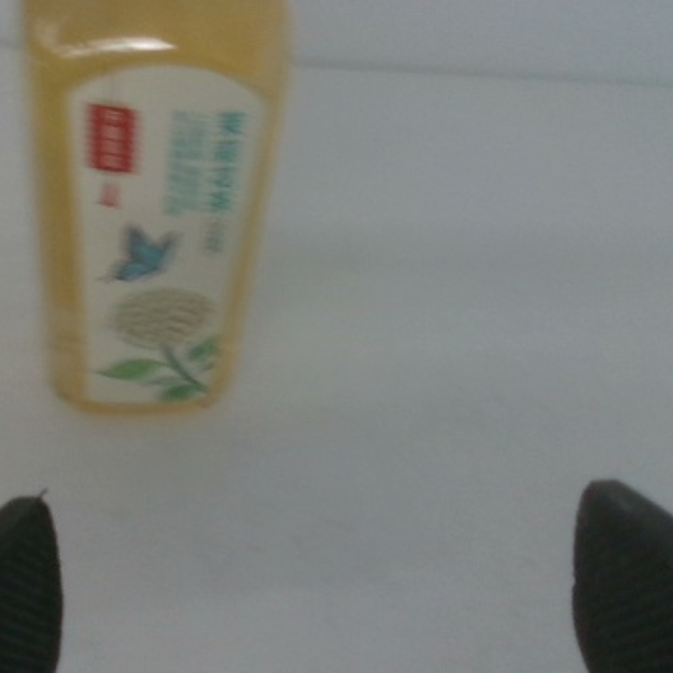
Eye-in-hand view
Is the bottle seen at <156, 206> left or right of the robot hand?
left
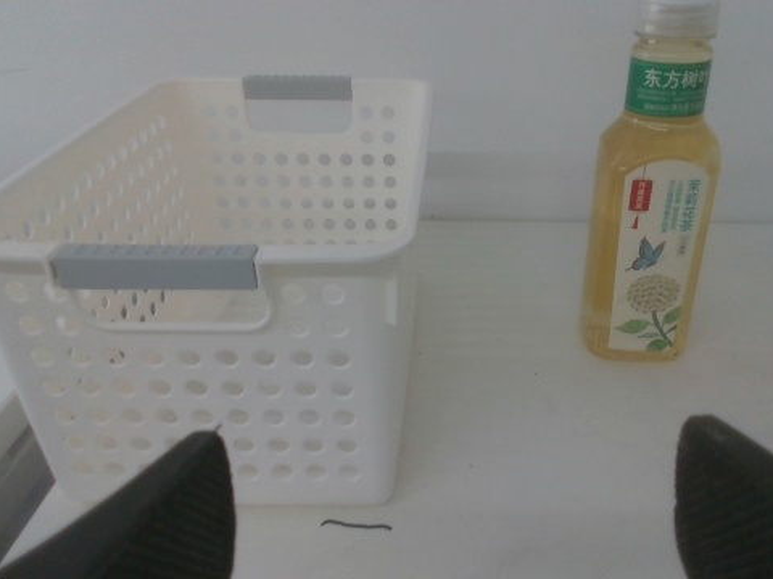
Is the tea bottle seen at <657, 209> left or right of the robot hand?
right
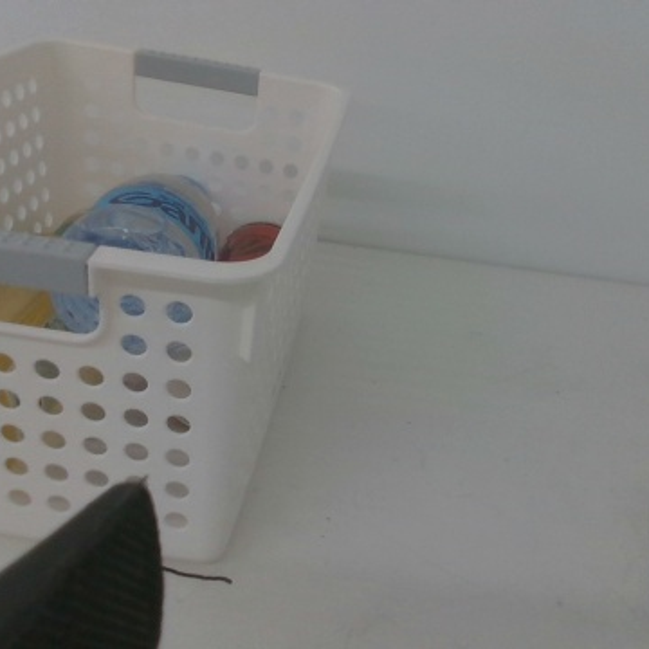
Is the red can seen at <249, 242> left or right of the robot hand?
left
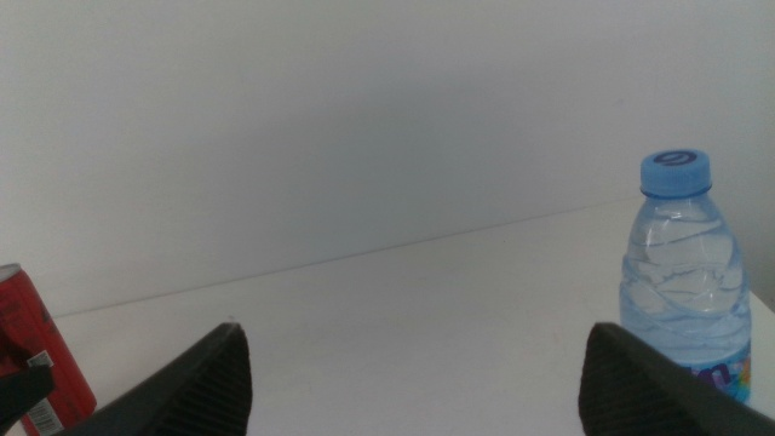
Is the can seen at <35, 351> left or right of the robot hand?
left
